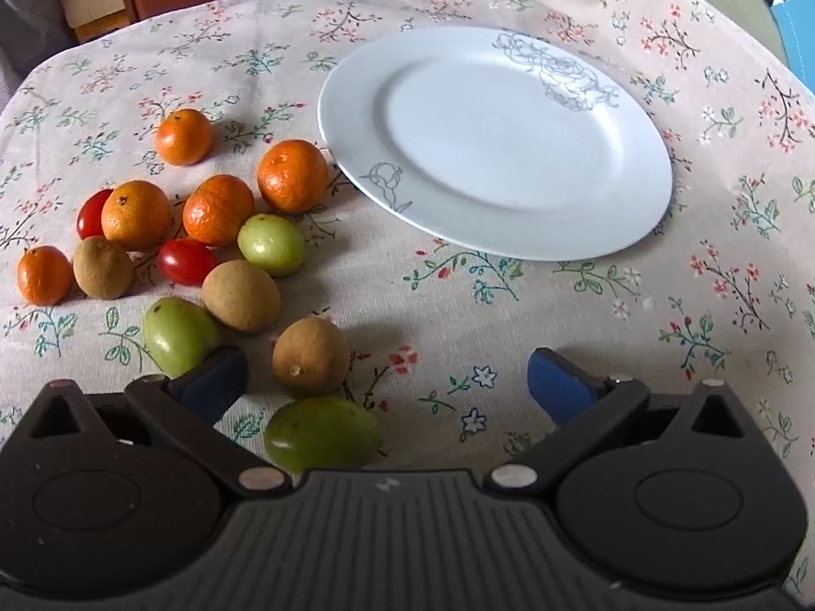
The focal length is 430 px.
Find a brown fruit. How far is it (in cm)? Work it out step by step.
Pixel: (311, 356)
Edge pixels: (272, 356), (349, 356)
Span in pixels = 349 − 272 = 77 px
True span ≈ 2.5 cm
Distance from the camera = focal length × true span ÷ span in pixels = 430 × 2.5 ÷ 77 = 14.0 cm
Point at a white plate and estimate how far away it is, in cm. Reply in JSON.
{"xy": [494, 140], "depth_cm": 22.3}
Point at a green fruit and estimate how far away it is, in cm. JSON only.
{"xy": [314, 432], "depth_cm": 11.7}
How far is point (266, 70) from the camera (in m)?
0.27
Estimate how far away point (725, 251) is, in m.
0.18
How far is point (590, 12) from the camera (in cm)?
32.5
